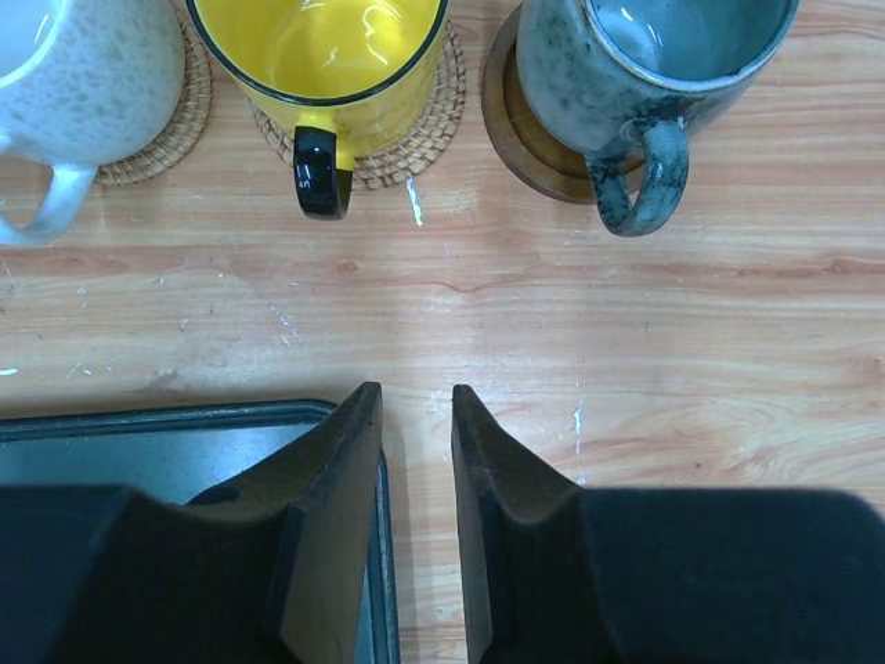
the white mug @ [90, 68] along-axis offset from the fingertips (mm): 107
the brown coaster @ [419, 148] distance (gripper tips) (mm): 160
distance, fingertips to the yellow mug @ [339, 72] (mm): 187
